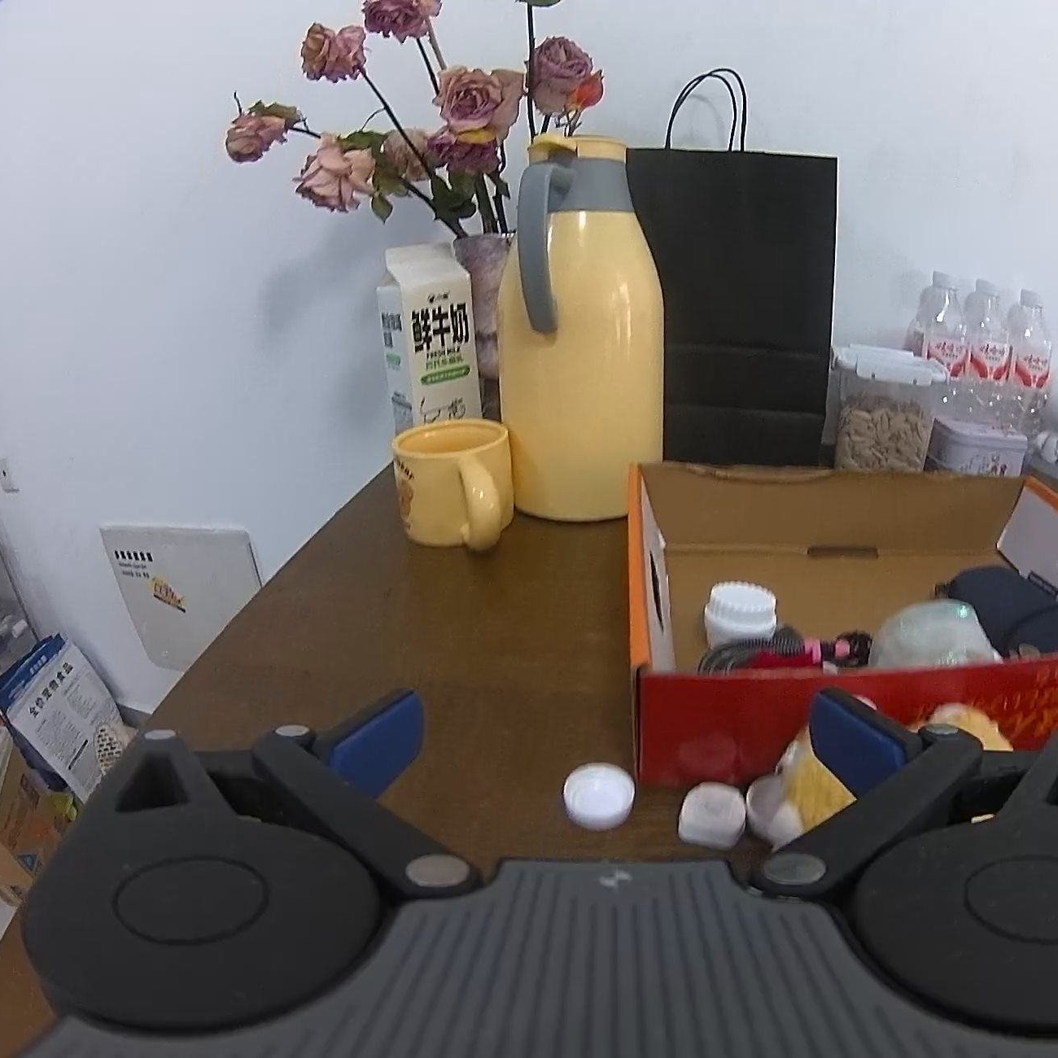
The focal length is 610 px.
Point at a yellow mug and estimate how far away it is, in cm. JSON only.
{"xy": [456, 493], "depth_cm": 43.9}
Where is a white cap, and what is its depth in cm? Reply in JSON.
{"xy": [598, 796], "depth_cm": 24.0}
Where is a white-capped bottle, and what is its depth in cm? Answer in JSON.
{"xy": [741, 611], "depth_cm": 32.4}
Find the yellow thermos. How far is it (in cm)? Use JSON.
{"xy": [582, 351], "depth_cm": 43.9}
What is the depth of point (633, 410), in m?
0.478
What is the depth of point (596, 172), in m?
0.404
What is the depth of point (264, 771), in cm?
7.8
